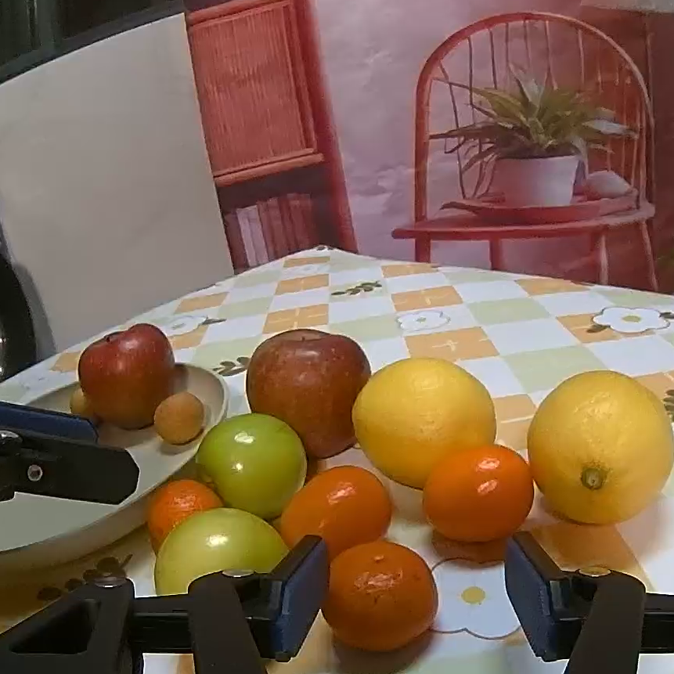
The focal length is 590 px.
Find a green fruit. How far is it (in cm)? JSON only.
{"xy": [250, 456], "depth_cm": 23.0}
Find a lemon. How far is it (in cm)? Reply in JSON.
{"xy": [598, 439], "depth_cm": 18.9}
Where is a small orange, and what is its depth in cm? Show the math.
Pixel: (476, 499)
Edges: (423, 506), (533, 484)
Apparent span = √((533 − 423)² + (506 − 484)²) = 112 px
Actual span ≈ 4.1 cm
Distance from the camera = focal length × actual span / apparent span = 590 × 4.1 / 112 = 21.6 cm
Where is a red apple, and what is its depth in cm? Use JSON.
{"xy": [128, 368], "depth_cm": 30.3}
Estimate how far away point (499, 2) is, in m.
0.765
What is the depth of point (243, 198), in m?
0.883
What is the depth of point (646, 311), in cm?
41.6
